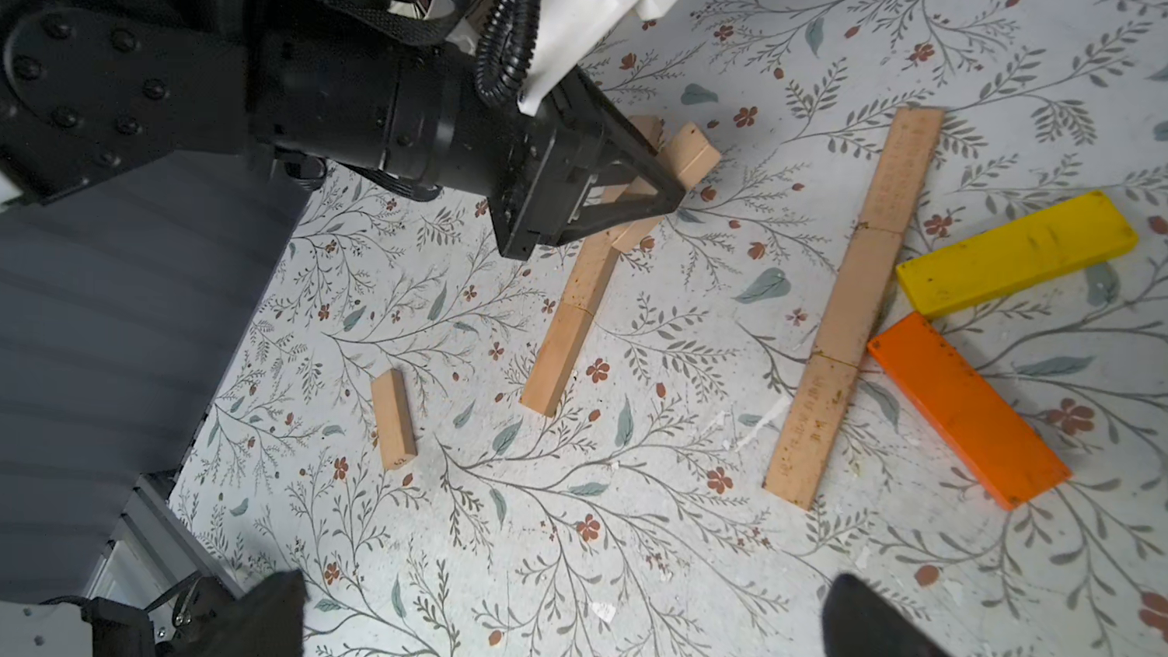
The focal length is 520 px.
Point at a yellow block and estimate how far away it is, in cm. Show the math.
Pixel: (1074, 235)
Endpoints: (1005, 225), (1028, 286)
Apparent size = √((1028 - 1005)² + (286 - 225)²) = 65 px
True size ≈ 3.1 cm
Distance from the camera = focal length × true size / apparent size = 520 × 3.1 / 65 = 24.8 cm
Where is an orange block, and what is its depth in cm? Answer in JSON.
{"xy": [1002, 449], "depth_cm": 23.8}
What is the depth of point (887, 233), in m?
0.29
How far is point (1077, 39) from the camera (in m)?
0.29
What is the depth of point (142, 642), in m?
0.37
